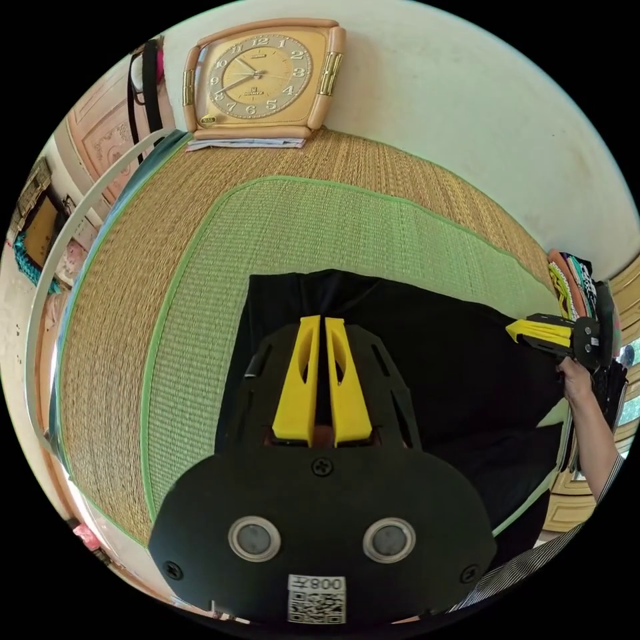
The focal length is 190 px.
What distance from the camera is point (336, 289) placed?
0.225 meters

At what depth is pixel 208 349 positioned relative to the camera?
0.647ft

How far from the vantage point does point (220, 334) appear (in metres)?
0.204

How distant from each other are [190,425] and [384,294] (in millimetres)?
288

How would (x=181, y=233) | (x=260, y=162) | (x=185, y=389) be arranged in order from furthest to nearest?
(x=260, y=162) → (x=181, y=233) → (x=185, y=389)

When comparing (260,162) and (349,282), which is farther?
(260,162)

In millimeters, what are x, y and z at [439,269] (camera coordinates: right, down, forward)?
(199, -99, 281)

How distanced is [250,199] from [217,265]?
13.8 cm

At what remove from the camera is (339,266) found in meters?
0.250

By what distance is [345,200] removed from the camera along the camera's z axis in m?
0.288

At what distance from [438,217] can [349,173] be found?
0.212 m

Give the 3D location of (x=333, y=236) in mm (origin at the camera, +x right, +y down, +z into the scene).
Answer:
(15, -134, 263)

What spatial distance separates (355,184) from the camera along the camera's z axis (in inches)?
12.09

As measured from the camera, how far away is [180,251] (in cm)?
22.2

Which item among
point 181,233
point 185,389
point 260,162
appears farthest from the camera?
point 260,162

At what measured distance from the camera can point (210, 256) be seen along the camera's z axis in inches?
8.94

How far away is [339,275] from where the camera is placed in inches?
8.92

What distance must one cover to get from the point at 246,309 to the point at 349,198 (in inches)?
10.34

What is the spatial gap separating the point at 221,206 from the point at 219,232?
6.4 cm

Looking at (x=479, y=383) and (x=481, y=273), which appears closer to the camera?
(x=479, y=383)

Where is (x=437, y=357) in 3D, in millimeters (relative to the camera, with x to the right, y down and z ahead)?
(149, 41, 219)

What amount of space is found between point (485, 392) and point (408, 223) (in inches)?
12.43

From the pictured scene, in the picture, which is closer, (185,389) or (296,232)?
(185,389)
